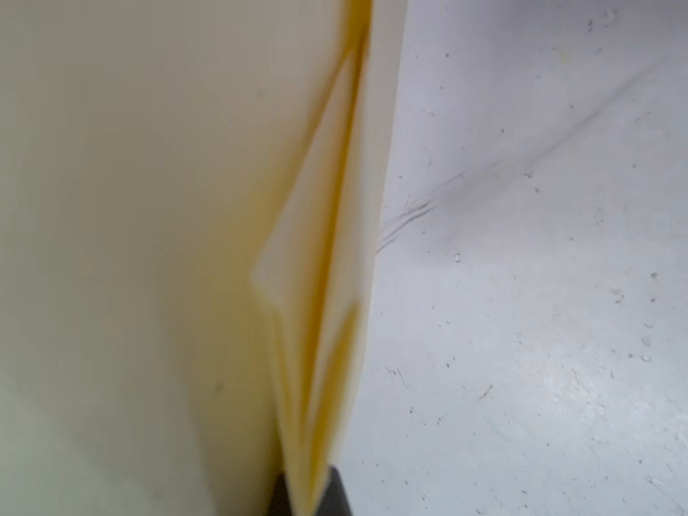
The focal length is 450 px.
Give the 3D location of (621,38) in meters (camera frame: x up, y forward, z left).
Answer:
(0.073, 0.163, -0.096)

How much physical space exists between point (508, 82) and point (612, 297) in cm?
9.1

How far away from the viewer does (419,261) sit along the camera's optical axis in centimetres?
25.0

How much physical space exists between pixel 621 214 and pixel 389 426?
18.9 centimetres

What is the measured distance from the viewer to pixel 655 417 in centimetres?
18.9

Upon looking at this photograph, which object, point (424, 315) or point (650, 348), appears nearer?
point (650, 348)

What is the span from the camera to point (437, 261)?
0.24m

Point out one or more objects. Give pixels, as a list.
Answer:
- letter paper (300, 262)

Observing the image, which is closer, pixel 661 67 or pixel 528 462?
pixel 661 67

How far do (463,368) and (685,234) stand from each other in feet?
0.39

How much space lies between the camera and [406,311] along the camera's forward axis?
0.870 feet

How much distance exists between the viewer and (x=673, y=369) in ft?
0.59

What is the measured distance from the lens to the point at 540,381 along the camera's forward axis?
21.9cm

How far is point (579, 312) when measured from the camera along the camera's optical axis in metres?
0.20

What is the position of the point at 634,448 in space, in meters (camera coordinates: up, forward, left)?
(-0.072, 0.197, -0.117)

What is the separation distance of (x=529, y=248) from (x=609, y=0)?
3.61 inches

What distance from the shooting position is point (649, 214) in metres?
0.17

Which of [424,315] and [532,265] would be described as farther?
[424,315]
